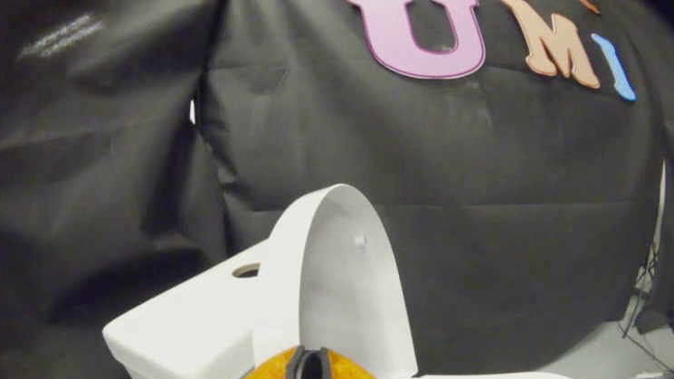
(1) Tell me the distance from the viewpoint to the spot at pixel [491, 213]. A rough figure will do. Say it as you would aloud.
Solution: Twenty-four inches.
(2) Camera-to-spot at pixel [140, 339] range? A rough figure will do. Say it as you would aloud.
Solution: Six inches.
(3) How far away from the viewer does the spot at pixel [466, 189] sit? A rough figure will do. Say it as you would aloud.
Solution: Twenty-four inches.
